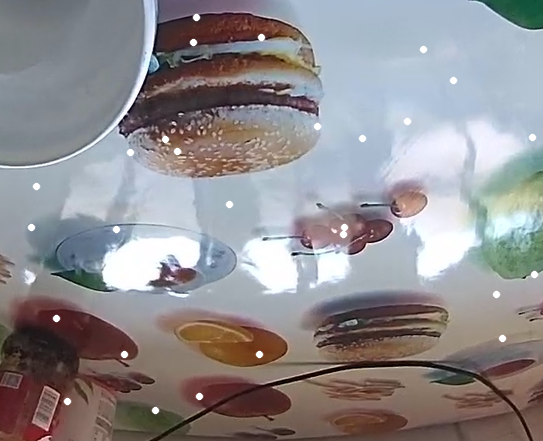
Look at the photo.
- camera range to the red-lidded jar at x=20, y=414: 32.9 centimetres
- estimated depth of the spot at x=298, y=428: 49.7 centimetres
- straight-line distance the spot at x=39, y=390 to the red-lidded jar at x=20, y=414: 2.6 centimetres
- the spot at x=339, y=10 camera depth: 18.2 centimetres
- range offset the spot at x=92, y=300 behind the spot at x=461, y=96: 12.7 centimetres
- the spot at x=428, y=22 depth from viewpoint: 18.5 centimetres
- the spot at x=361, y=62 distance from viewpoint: 19.8 centimetres
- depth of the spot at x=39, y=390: 34.9 centimetres
